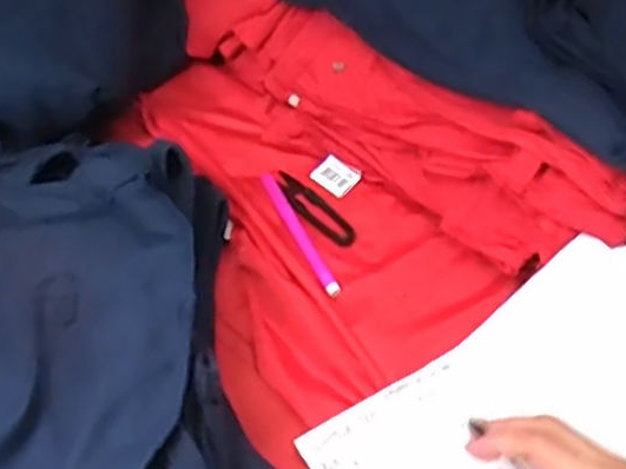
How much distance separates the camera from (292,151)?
67.4cm

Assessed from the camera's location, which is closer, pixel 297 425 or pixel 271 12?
pixel 297 425

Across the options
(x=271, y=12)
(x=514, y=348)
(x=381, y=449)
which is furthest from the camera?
(x=271, y=12)

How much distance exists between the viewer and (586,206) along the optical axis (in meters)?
0.532

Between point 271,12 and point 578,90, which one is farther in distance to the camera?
point 271,12

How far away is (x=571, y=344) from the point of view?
0.534 meters

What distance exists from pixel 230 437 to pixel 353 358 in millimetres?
131

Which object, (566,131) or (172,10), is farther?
(172,10)

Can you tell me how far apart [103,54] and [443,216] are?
281mm

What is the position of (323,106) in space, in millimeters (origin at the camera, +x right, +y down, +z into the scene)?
(9, -107, 685)

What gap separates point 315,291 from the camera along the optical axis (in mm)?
574

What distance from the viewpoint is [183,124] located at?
70.2 cm

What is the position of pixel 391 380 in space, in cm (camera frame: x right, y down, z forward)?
(5.1, 9.5, 53.4)

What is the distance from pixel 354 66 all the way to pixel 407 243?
15.7cm

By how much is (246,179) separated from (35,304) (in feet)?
0.702

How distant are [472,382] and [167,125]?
0.334 meters

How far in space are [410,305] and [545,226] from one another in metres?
0.104

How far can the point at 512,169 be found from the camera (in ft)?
1.826

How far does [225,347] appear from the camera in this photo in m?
0.550

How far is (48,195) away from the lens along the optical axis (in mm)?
535

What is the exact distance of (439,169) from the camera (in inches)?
24.05

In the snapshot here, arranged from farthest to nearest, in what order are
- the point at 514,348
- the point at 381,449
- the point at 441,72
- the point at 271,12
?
the point at 271,12 → the point at 441,72 → the point at 514,348 → the point at 381,449

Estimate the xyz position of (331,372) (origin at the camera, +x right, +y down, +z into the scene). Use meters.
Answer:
(0.012, 0.090, 0.533)
